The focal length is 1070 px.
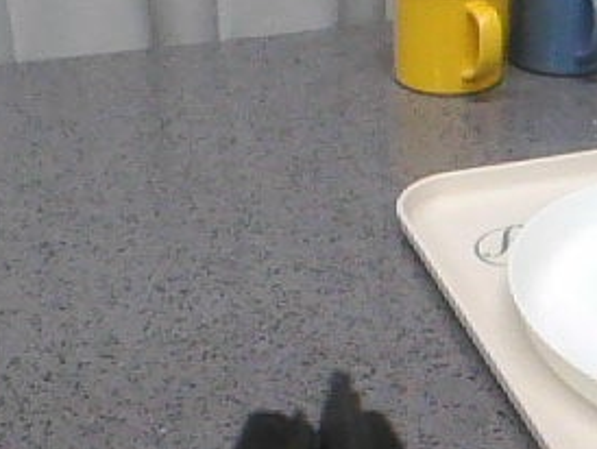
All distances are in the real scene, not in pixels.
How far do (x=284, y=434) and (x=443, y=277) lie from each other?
33.3 cm

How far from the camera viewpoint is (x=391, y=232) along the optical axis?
0.496 meters

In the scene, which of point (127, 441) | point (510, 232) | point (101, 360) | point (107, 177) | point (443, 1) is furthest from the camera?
point (443, 1)

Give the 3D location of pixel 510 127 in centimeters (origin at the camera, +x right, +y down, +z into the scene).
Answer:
(11.9, -5.4, 59.5)

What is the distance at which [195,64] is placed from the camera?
0.704 metres

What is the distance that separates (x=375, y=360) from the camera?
40.8cm

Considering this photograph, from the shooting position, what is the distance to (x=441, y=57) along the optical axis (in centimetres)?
62.8

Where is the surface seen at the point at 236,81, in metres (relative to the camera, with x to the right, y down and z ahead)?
(-0.039, -0.090, 0.673)

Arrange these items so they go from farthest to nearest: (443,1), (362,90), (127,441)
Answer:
(362,90) > (443,1) > (127,441)

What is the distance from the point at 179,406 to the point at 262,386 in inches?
1.23

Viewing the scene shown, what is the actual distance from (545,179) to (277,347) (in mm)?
182

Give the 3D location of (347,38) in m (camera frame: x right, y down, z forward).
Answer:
(0.034, -0.128, 0.738)

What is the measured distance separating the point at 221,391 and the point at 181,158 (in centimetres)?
21.0

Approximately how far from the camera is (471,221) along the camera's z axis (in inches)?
19.62

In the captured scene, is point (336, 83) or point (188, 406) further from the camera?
point (336, 83)

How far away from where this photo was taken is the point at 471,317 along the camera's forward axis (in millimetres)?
410

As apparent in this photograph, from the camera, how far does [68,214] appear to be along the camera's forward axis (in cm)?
52.4

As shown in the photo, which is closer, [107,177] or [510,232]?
[510,232]

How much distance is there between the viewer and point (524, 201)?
0.510 meters

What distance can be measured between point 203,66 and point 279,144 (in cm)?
13.7

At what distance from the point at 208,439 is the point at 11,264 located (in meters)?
0.159

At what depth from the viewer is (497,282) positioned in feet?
1.476
